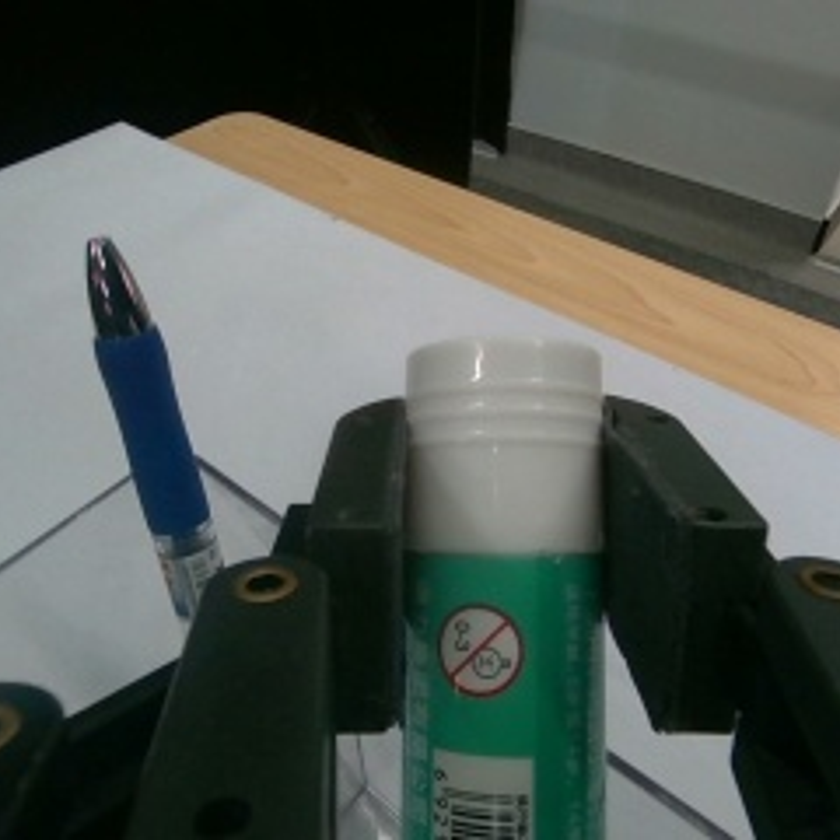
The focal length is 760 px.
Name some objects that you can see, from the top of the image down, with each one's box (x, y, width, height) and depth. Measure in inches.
1. blue pen: [88, 238, 136, 382], 5.1 in
2. white plastic cap: [406, 336, 196, 217], 4.2 in

